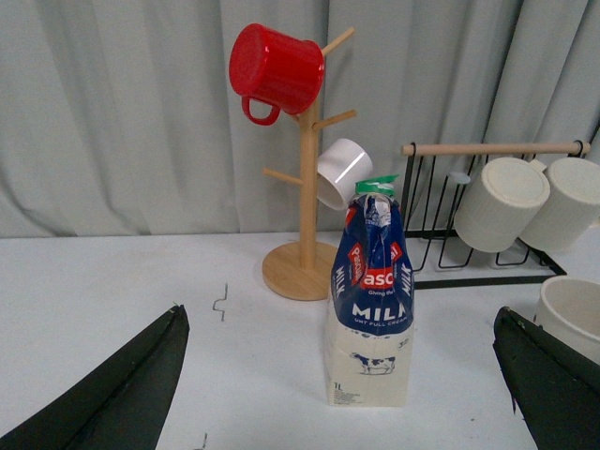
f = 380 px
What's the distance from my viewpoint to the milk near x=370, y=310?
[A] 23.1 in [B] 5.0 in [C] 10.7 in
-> C
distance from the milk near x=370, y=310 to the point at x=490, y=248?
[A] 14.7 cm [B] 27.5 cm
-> B
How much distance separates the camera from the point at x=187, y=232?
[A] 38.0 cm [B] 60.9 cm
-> B
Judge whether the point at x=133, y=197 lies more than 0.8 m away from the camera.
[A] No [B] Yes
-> A
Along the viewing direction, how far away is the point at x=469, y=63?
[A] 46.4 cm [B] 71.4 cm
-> A
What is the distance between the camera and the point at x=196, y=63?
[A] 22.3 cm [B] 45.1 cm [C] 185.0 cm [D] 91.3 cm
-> B
